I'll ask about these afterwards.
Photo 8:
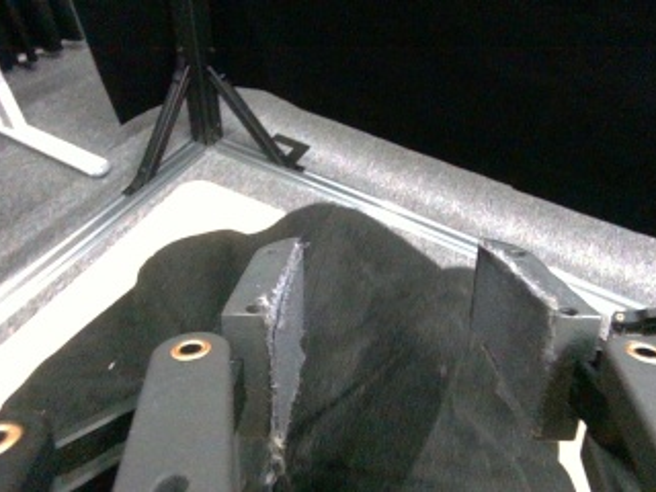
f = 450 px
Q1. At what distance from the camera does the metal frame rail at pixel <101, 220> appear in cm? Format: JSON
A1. {"result_cm": 135.5}

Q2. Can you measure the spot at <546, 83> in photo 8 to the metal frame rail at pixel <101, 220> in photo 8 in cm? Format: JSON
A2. {"result_cm": 129.6}

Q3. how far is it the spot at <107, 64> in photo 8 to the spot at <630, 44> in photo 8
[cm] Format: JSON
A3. {"result_cm": 133.8}

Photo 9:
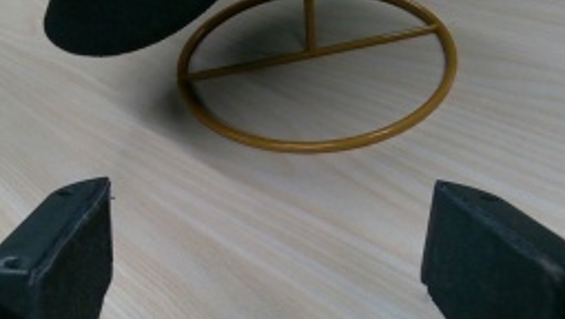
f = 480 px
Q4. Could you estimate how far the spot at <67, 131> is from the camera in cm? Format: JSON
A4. {"result_cm": 26.1}

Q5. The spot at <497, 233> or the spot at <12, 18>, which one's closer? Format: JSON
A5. {"result": "spot at <497, 233>"}

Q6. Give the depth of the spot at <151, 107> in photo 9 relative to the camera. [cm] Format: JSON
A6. {"result_cm": 27.0}

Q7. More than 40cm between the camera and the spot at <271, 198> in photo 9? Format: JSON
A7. {"result": false}

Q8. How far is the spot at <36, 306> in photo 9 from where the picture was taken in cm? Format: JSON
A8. {"result_cm": 6.2}

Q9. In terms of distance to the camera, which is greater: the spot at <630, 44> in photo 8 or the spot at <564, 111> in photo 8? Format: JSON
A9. {"result": "spot at <564, 111> in photo 8"}

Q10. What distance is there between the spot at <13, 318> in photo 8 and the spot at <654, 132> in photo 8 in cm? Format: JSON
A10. {"result_cm": 162.5}

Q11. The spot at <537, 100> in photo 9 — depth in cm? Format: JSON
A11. {"result_cm": 25.5}

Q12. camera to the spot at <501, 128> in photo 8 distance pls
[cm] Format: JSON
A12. {"result_cm": 123.9}

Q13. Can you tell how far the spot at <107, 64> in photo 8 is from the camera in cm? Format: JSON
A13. {"result_cm": 128.7}

